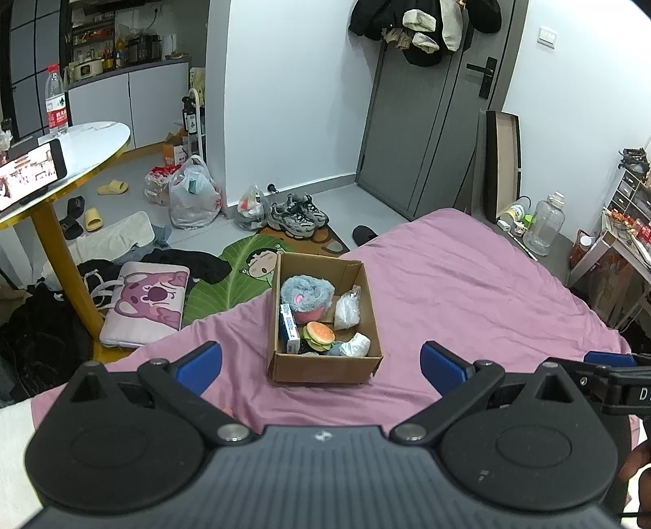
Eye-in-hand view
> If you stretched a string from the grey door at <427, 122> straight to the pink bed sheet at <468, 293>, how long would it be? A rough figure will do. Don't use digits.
One hundred ten centimetres.
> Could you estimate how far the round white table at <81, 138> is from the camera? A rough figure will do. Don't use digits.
Fifty centimetres.
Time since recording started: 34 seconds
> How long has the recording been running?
The recording has been running for 34 seconds.
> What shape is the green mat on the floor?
Like a leaf
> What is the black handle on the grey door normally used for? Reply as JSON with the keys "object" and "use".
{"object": "door handle", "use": "opening and closing the door"}
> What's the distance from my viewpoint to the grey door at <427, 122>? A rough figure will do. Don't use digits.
One hundred thirty-four centimetres.
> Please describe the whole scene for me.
This is a lived-in room with a bed covered in pink fabric, and a cardboard box holding a few small items sits on it. Behind the bed are shoes, slippers, bags and a green mat on the floor, with a grey door hung with clothes. A white-topped table stands on the left, a kitchen area is visible further back, and black gripper parts fill the bottom of the view.
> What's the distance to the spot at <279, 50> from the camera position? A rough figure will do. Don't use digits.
One hundred four centimetres.
